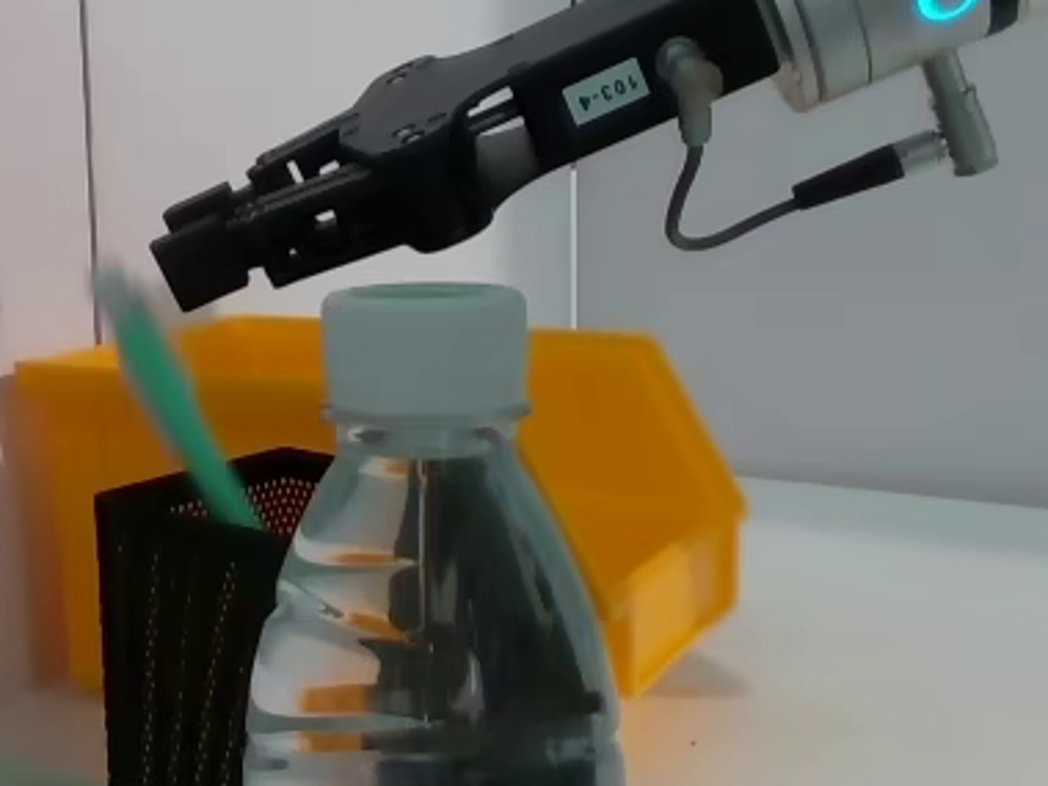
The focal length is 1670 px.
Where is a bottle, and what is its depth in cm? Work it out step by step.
Location: (434, 754)
Edge pixels: (266, 628), (597, 628)
Span in pixels = 597 - 266 = 331 px
Actual span ≈ 5.0 cm
Depth = focal length · actual span / span in pixels = 1670 · 5.0 / 331 = 25.2 cm
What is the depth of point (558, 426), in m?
0.619
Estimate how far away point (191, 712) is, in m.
0.413
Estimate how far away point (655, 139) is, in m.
0.951
